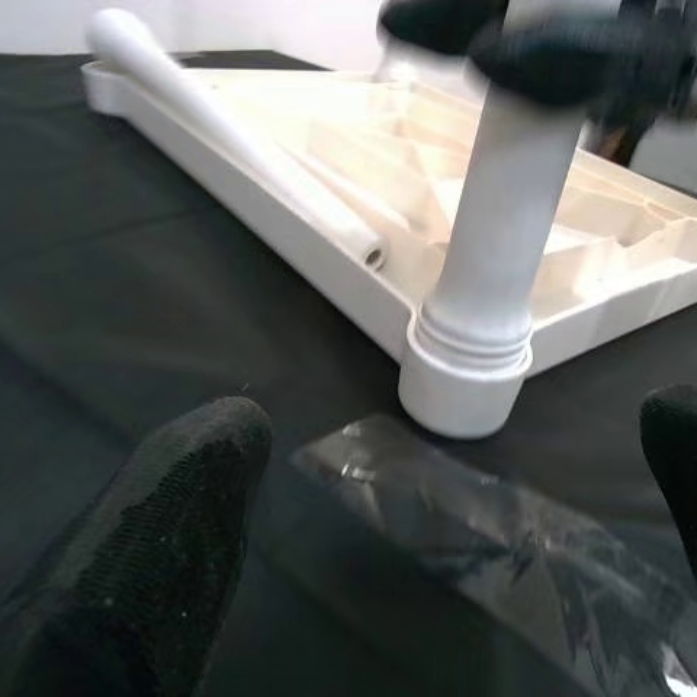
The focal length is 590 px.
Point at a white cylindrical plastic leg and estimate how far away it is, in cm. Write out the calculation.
Position in the image: (466, 356)
Edges: (444, 433), (537, 110)
Size in pixels = √((537 − 444)² + (433 − 110)²) = 336 px
True size ≈ 14.0 cm
Depth = focal length × true size ÷ size in pixels = 590 × 14.0 ÷ 336 = 24.6 cm
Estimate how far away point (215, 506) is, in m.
0.078
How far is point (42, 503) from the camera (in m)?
0.207
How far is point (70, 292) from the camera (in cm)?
30.8
